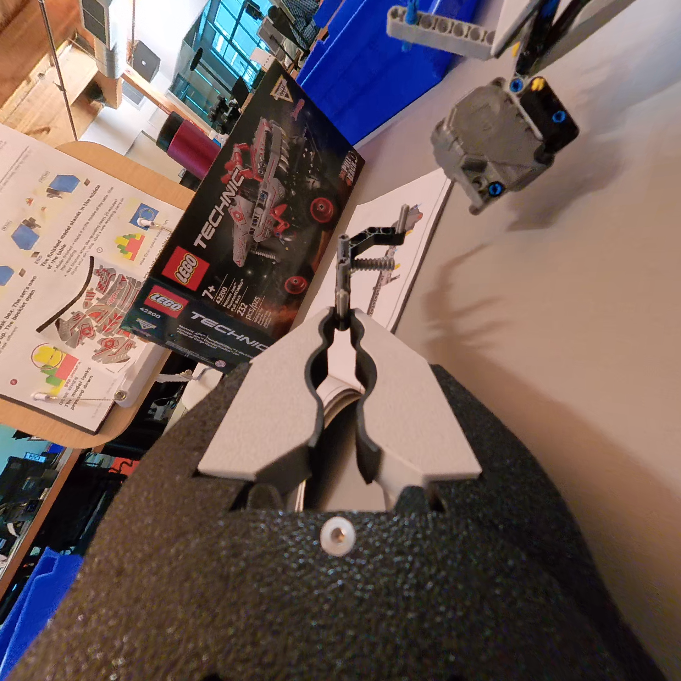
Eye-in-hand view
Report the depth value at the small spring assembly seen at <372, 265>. 162 millimetres.
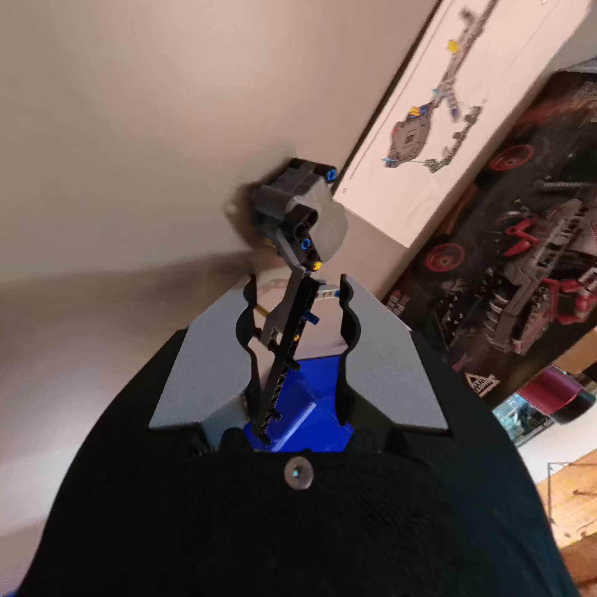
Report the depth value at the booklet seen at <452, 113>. 164 millimetres.
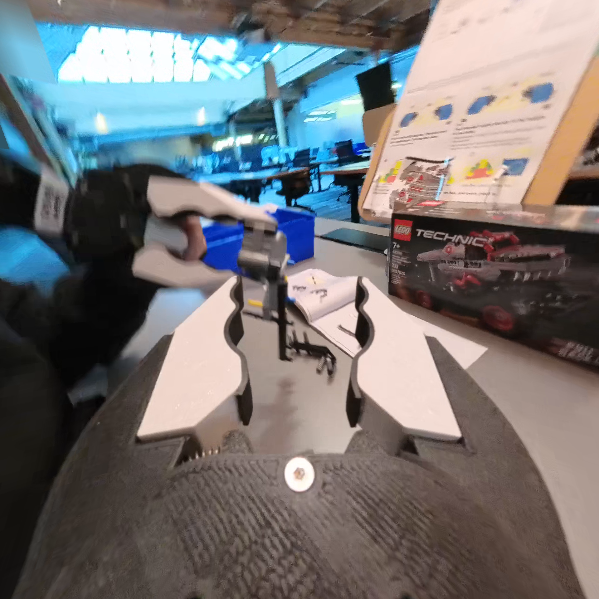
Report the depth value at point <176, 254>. 199 millimetres.
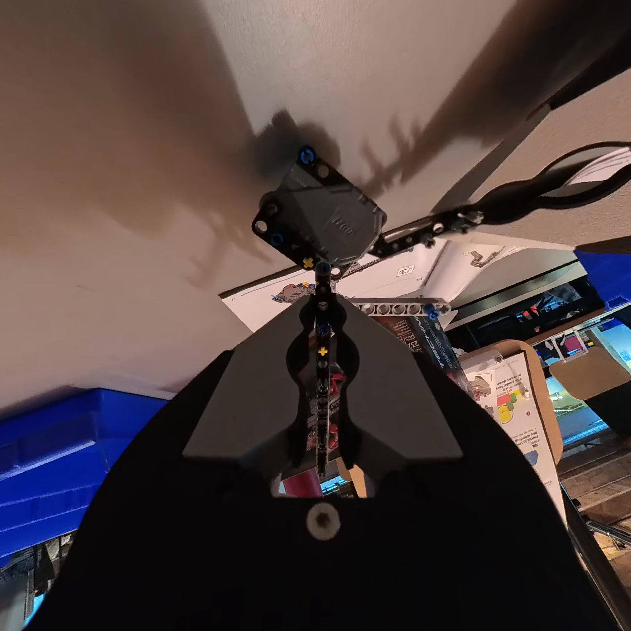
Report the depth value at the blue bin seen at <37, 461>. 236 millimetres.
